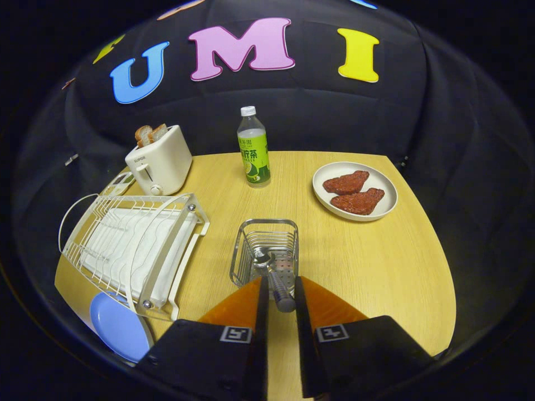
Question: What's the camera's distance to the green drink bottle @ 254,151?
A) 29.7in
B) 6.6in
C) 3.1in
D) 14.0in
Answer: D) 14.0in

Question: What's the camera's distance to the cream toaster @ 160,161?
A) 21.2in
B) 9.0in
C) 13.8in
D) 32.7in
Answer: C) 13.8in

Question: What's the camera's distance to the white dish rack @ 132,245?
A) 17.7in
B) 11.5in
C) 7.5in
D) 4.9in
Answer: B) 11.5in

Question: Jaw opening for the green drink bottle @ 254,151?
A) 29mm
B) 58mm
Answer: B) 58mm

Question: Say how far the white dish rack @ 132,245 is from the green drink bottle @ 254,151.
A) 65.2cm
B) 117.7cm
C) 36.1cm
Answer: C) 36.1cm

